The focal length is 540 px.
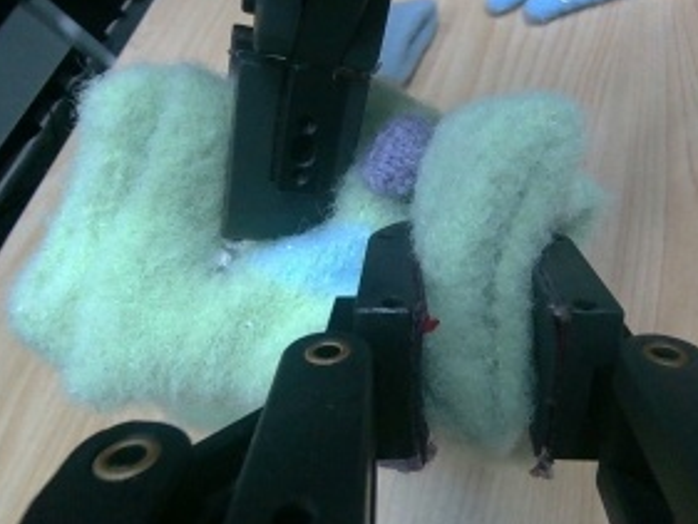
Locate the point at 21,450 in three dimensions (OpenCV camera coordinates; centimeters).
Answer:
(-18.4, 10.7, 33.1)

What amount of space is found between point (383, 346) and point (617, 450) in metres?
0.03

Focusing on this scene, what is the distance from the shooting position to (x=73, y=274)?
0.390 feet

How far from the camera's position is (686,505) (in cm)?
4.7

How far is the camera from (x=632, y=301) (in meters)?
0.19

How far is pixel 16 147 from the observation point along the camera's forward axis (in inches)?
63.86

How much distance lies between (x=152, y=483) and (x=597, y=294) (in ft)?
0.19

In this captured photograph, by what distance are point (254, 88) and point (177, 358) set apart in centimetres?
4.9

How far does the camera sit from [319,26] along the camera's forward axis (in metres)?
0.10

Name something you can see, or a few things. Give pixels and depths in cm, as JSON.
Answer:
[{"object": "green sock", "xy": [485, 262], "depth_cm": 8.2}]

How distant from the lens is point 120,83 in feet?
0.35

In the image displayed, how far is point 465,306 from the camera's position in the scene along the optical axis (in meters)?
0.08

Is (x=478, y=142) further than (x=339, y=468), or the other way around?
(x=478, y=142)

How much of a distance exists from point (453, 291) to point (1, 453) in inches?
13.83

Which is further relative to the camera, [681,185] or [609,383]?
[681,185]

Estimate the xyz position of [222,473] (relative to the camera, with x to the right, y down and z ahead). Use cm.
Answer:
(-1.4, 2.4, 6.3)

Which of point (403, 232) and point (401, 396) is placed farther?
point (403, 232)

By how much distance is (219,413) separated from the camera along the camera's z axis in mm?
99
